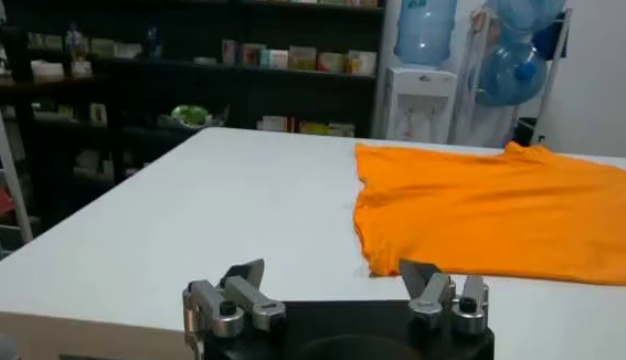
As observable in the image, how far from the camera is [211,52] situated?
2.07 m

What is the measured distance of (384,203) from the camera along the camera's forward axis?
1.628 ft

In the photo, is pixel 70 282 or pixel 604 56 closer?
pixel 70 282

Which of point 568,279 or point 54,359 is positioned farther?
point 568,279

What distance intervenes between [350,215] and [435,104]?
141.0cm

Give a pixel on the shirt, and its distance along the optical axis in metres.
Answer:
(513, 213), 0.486 metres

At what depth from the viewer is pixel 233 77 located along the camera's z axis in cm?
208.8

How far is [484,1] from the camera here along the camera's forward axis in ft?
5.93

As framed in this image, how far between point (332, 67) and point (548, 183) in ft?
4.94

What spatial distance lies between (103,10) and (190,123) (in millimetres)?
823

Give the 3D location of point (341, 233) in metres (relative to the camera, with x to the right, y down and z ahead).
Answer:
(0.033, 0.062, 0.420)

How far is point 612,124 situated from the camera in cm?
199.6

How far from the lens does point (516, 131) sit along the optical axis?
6.515ft

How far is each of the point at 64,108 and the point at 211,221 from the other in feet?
7.41

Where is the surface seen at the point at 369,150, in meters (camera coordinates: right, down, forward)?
(0.108, -0.056, 0.693)

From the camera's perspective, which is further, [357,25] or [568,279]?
[357,25]

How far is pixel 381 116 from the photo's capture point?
6.256 ft

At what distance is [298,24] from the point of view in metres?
1.98
